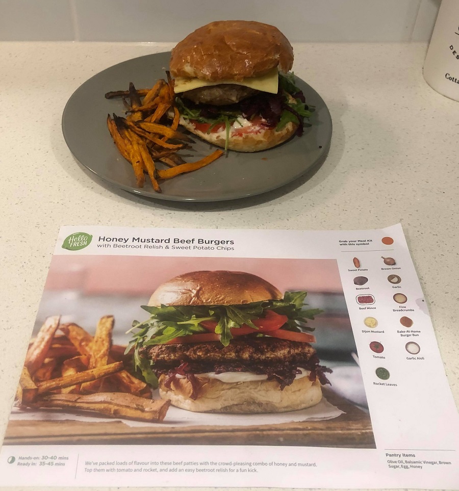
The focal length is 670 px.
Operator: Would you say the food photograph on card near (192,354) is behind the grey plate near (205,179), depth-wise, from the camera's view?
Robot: no
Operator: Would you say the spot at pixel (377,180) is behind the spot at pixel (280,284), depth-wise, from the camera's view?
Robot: yes
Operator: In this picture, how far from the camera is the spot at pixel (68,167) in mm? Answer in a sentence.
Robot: The scene depth at the spot at pixel (68,167) is 662 mm.
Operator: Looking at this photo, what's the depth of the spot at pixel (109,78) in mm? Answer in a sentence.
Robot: Along the camera's viewing axis, the spot at pixel (109,78) is 736 mm out.
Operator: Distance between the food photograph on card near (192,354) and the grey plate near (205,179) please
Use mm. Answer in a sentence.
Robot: Measured in 3D, the distance from the food photograph on card near (192,354) to the grey plate near (205,179) is 182 mm.
